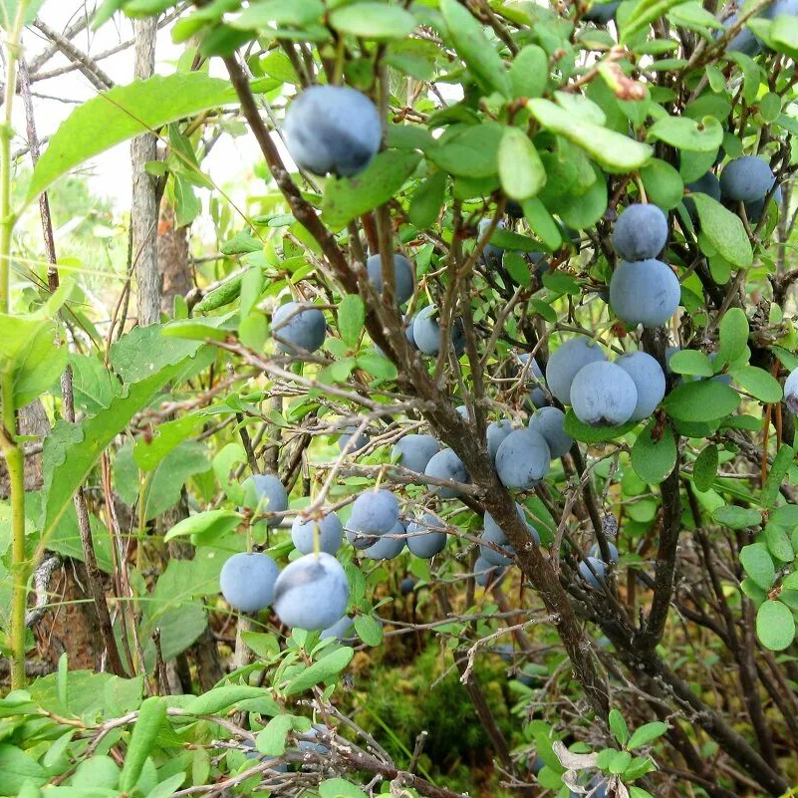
> Depth-wise, the brown stem at column 436, row 407 or the ripe blueberry at column 333, row 130: which comes first?
the ripe blueberry
> For my lab report, what is the width of the ripe blueberry at column 333, row 130?
0.01 m
> Estimate the distance that separates the green leaf at column 125, row 120 and the ripe blueberry at column 333, row 130.
0.06 m
